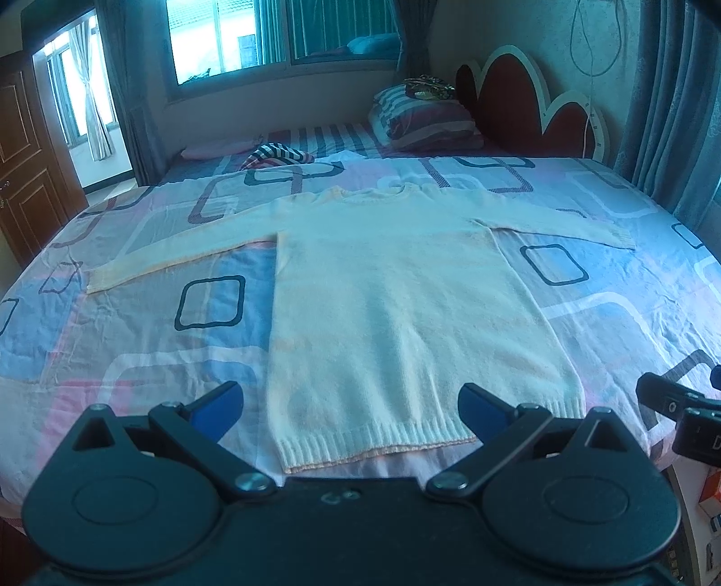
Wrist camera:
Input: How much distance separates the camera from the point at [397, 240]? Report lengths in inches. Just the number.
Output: 21.3
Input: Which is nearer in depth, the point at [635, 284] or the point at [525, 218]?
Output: point at [635, 284]
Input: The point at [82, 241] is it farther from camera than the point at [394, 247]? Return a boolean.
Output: True
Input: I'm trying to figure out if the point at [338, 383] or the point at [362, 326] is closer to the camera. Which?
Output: point at [338, 383]
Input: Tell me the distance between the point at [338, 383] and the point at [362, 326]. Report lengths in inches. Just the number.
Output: 3.4
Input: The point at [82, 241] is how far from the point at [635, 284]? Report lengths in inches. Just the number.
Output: 46.9
